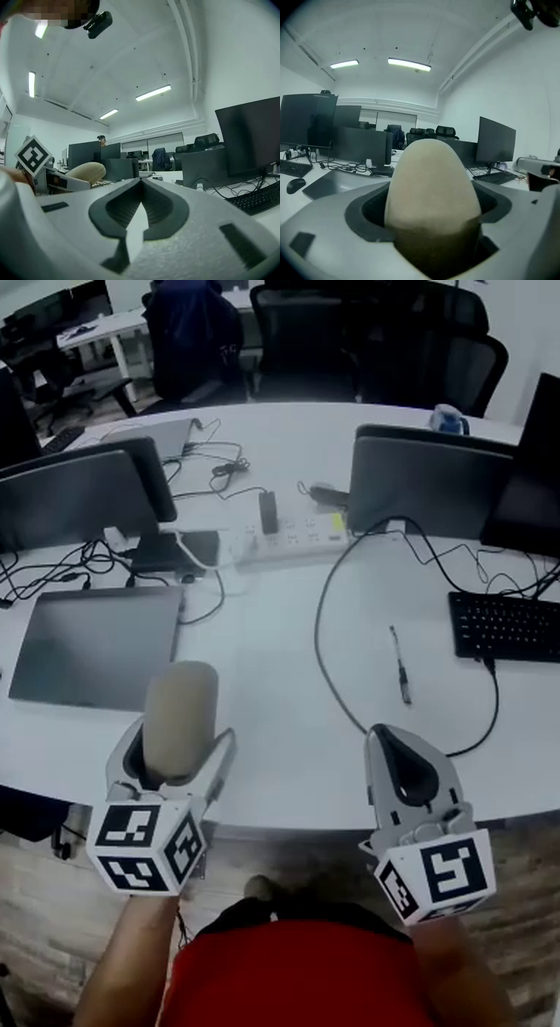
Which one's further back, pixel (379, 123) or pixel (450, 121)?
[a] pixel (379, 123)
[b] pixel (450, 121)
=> [a] pixel (379, 123)
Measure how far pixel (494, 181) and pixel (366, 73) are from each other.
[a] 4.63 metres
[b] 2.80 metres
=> [a] 4.63 metres
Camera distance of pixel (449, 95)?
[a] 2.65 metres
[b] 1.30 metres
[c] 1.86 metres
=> [a] 2.65 metres
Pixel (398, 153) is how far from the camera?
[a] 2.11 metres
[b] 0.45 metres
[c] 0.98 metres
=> [c] 0.98 metres
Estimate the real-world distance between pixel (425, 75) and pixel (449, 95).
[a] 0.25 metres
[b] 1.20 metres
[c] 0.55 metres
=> [b] 1.20 metres
